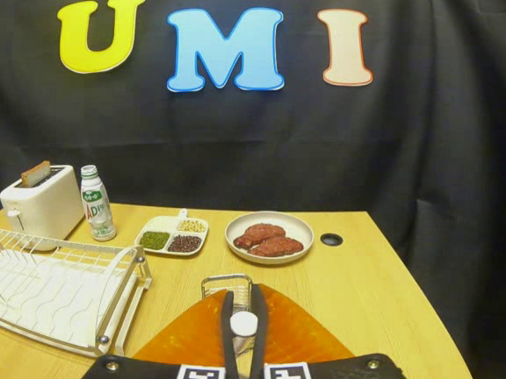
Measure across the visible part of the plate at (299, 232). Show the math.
Actual size ≈ 20.4 cm
Edge pixels: (225, 237), (314, 237)
Size in the image = 314 − 225 = 89 px
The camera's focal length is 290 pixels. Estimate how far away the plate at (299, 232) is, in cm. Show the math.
Depth = focal length × actual size / size in the image = 290 × 20.4 / 89 = 66.5 cm
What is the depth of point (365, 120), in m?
0.850
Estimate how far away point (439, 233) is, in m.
0.800
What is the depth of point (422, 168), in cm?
86.5
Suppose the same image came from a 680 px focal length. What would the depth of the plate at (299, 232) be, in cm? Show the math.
Depth = focal length × actual size / size in the image = 680 × 20.4 / 89 = 155.9 cm
